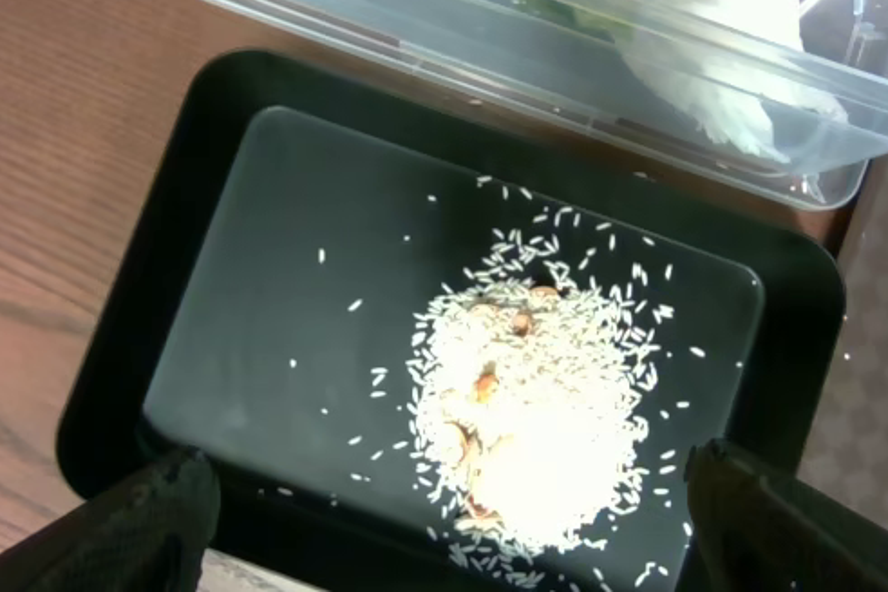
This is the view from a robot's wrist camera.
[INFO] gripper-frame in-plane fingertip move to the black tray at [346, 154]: 4 centimetres to the left and 0 centimetres up
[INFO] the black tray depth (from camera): 27 centimetres
